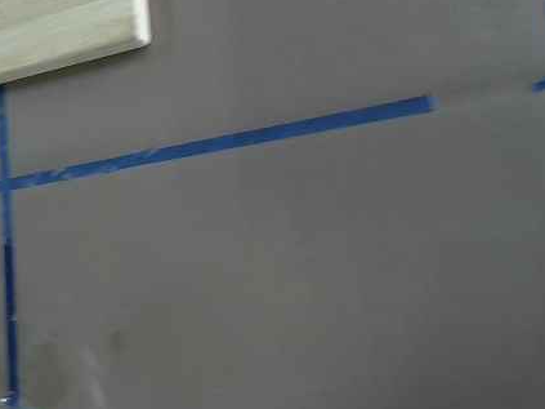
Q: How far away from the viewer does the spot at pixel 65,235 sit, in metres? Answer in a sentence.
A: From where the picture was taken, the spot at pixel 65,235 is about 0.432 metres away.
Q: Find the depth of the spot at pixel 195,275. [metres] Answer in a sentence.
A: From the lens, the spot at pixel 195,275 is about 0.394 metres away.
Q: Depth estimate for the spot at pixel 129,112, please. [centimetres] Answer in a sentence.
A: The z-distance from the camera to the spot at pixel 129,112 is 42.5 centimetres.
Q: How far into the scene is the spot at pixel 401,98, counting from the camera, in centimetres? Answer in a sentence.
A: In this image, the depth of the spot at pixel 401,98 is roughly 36.2 centimetres.
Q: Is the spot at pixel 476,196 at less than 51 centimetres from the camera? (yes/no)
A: Yes
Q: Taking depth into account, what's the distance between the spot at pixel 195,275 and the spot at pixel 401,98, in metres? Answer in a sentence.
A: The actual distance between the spot at pixel 195,275 and the spot at pixel 401,98 is close to 0.172 metres.
